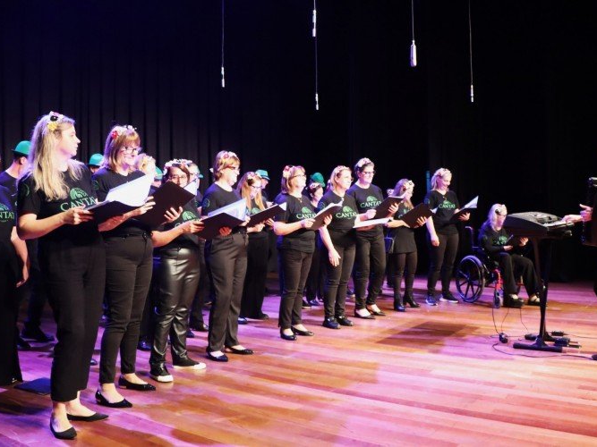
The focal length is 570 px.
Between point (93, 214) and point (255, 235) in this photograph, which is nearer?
point (93, 214)

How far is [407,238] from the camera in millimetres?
6189

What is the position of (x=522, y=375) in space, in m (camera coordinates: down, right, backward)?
(0.97, 1.43, -3.59)

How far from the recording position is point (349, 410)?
2.96 metres

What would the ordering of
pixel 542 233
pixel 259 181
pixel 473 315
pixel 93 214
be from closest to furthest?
pixel 93 214 < pixel 542 233 < pixel 259 181 < pixel 473 315

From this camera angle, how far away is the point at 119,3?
7985mm

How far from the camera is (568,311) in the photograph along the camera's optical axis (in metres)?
6.06

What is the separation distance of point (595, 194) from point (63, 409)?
3433 mm

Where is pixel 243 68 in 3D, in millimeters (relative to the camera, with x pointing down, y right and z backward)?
(-2670, -951, -9826)

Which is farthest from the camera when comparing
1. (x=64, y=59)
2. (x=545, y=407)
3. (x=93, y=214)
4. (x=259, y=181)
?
(x=64, y=59)

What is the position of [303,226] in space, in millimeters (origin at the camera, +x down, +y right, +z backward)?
(25, 44, -4560)

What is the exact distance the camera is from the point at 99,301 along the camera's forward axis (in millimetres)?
2704

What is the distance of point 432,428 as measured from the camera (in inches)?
105

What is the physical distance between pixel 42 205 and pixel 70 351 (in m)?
0.67

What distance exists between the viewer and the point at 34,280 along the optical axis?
4.68 meters

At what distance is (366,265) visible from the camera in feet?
18.2

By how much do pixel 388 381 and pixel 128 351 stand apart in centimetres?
156

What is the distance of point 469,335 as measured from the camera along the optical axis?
484cm

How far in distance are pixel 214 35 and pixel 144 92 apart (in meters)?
1.67

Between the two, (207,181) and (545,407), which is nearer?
(545,407)

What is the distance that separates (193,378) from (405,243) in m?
3.22

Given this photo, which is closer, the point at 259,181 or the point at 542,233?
the point at 542,233

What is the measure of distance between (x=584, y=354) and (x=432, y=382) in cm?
141
